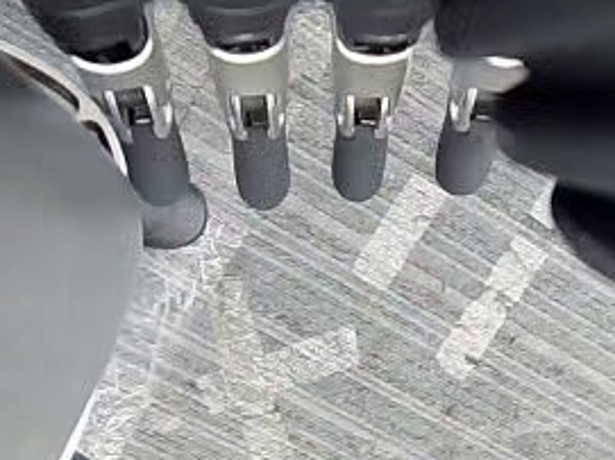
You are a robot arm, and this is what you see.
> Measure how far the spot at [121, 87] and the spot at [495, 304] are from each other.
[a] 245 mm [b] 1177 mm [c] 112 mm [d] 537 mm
[d]
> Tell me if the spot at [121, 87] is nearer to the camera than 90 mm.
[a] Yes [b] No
[b]
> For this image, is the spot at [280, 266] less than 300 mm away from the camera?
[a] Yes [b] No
[b]
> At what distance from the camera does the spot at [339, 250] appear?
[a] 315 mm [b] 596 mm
[b]
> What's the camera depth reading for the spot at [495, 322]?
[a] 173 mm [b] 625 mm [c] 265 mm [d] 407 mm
[b]
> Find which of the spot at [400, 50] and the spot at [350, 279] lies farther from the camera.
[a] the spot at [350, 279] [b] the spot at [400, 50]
[a]
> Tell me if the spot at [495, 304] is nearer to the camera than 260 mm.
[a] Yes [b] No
[b]
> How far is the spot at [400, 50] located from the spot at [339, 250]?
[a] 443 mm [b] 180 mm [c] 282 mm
[a]
